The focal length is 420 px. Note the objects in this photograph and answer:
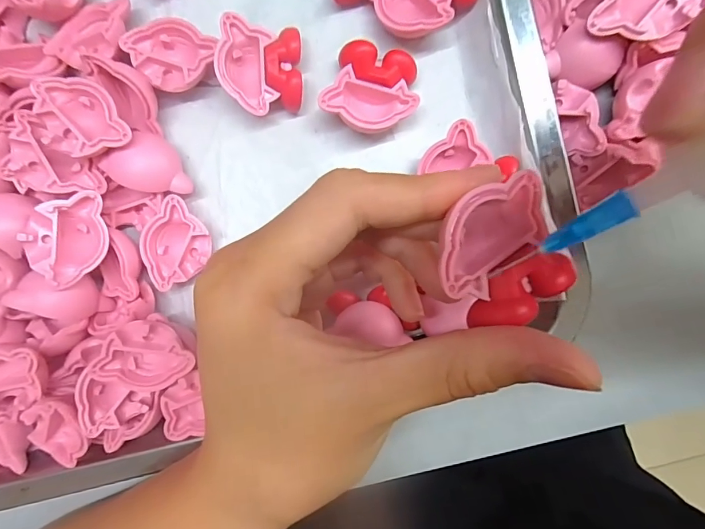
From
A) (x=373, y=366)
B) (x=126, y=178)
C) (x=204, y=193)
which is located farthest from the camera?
(x=204, y=193)

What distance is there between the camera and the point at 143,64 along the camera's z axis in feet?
0.55

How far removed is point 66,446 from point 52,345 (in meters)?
0.05

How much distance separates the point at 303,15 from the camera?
17.8 centimetres

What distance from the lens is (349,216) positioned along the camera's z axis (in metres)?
0.11

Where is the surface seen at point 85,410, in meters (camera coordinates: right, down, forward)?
(-0.107, 0.059, 0.166)

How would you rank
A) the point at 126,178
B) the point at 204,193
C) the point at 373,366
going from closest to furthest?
the point at 373,366 → the point at 126,178 → the point at 204,193

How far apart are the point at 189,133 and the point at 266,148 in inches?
1.39

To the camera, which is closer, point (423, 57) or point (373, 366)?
point (373, 366)

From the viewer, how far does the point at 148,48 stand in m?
0.17

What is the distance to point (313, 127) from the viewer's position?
0.602ft

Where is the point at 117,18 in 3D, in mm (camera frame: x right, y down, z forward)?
(-94, -98, 164)

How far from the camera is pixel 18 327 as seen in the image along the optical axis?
0.18m

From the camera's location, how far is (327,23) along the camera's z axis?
0.588 feet

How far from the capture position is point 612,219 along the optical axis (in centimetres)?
8.6

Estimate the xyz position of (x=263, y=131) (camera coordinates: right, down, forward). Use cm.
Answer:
(-3.9, -5.8, 18.4)

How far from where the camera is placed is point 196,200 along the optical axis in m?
0.19

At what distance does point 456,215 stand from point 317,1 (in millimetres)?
128

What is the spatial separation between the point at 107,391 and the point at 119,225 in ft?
0.23

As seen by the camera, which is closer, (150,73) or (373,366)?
(373,366)

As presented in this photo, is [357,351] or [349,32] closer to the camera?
[357,351]

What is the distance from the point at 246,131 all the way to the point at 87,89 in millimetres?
61

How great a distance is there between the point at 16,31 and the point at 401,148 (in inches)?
6.73
